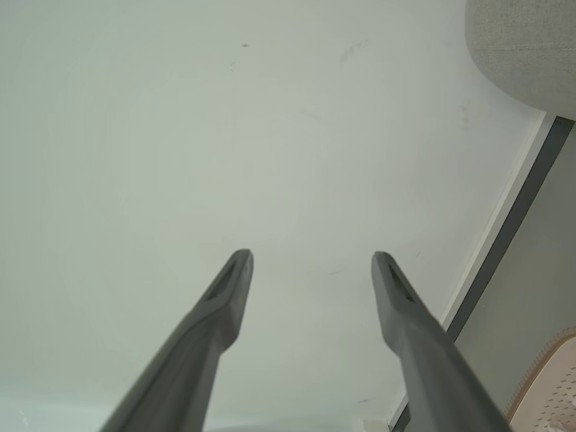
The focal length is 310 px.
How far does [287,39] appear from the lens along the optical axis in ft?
1.525

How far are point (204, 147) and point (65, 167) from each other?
0.829 feet

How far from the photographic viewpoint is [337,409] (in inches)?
34.16

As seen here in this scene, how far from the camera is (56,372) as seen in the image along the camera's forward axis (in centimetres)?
81.6

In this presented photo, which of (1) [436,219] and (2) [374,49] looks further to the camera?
(1) [436,219]

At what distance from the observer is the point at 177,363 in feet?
0.247

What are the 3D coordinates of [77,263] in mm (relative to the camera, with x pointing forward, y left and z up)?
(658, 434, -99)

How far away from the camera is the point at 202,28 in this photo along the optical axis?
46.3cm

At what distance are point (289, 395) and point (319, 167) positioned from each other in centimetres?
65.4

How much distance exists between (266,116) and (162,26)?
0.199 meters

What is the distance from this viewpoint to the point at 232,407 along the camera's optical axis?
86.8cm

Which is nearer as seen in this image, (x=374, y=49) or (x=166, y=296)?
(x=374, y=49)

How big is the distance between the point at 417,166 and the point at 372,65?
19.6 centimetres

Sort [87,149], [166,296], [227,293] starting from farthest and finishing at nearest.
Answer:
1. [166,296]
2. [87,149]
3. [227,293]

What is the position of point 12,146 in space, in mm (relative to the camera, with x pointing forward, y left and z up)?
(550, 478, 121)

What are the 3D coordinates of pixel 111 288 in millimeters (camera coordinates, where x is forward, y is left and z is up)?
(687, 379, -157)

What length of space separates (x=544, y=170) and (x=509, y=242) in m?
0.159

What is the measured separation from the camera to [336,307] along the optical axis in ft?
2.286

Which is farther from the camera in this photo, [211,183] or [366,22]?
[211,183]

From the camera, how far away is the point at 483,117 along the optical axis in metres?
0.504

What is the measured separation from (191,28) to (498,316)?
2.566ft

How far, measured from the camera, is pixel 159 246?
633 mm

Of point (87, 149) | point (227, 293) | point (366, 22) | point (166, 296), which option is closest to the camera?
point (227, 293)
